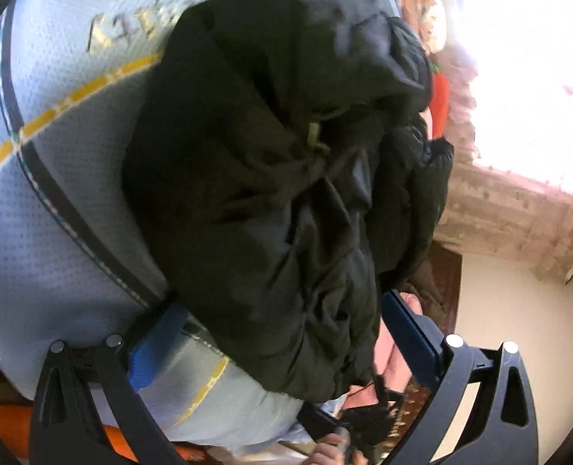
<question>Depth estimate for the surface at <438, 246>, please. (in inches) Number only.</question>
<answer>70.6</answer>
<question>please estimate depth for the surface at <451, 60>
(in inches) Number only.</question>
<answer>33.1</answer>
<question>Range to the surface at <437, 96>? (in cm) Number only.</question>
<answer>98.3</answer>
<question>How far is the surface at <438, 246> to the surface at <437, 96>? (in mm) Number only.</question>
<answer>1315</answer>
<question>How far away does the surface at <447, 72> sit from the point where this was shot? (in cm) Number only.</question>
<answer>91.5</answer>
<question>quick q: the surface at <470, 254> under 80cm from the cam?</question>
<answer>no</answer>
